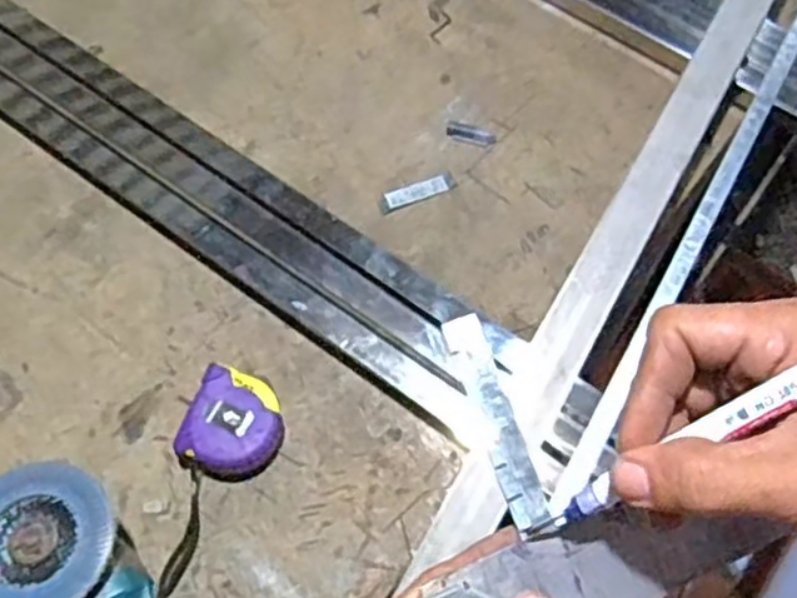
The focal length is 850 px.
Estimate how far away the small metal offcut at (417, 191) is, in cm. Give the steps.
Edge pixels: (380, 205), (453, 180)
Actual span ≈ 6.7 cm
Span in pixels = √((453 - 380)² + (205 - 180)²) = 77 px
Distance from the camera = focal length · actual span / span in pixels = 850 · 6.7 / 77 = 74.0 cm
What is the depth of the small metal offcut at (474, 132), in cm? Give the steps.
Edge pixels: (445, 127), (497, 140)
Actual span ≈ 4.8 cm
Span in pixels = √((497 - 445)² + (140 - 127)²) = 54 px
Distance from the camera = focal length · actual span / span in pixels = 850 · 4.8 / 54 = 75.6 cm
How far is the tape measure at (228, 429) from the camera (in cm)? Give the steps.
Edge pixels: (257, 376), (211, 478)
Actual span ≈ 8.4 cm
Span in pixels = √((257 - 211)² + (478 - 376)²) = 112 px
Distance from the camera = focal length · actual span / span in pixels = 850 · 8.4 / 112 = 63.8 cm
